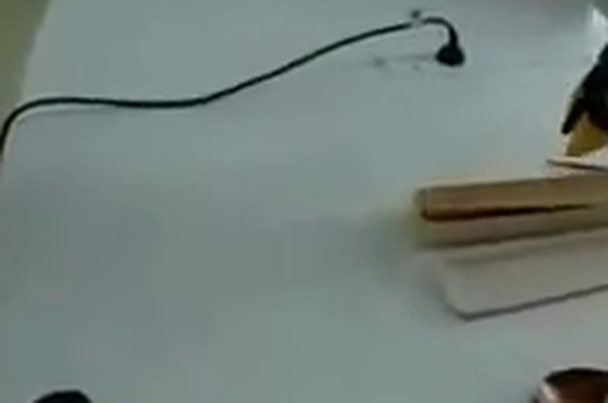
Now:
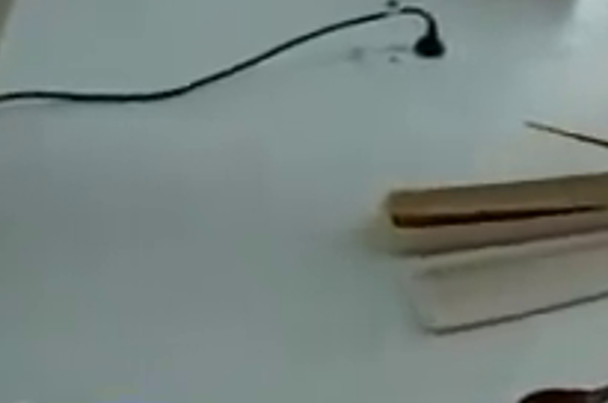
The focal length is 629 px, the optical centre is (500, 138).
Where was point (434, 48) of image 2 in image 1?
[455, 57]
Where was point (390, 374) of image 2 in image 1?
[418, 356]
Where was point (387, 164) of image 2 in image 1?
[411, 165]
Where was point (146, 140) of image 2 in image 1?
[180, 143]
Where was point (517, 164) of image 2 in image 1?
[536, 164]
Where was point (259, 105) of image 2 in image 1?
[288, 110]
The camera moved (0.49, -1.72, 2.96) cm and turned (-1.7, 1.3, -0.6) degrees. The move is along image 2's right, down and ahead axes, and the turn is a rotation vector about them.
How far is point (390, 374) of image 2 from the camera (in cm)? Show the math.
Same point in image 1: (418, 356)
Lens distortion: too large to triangulate
Depth: about 39.1 cm
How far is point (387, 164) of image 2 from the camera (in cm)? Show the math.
Same point in image 1: (411, 165)
Lens distortion: small
Corrected for the turn = (411, 165) rotated by (1.7, -1.3, 0.6) degrees = (396, 145)
Parallax in y = 145 - 164 = -19 px
Pixels from centre = 145 - 138 = 7 px
Depth = (focal length * move down - pixels from centre * move ahead) / parallax = (629 * (-1.72) - 7 * 2.96) / (-19) = (-1081.88 - 20.72) / (-19) = -1102.6 / (-19) = 58.0 cm
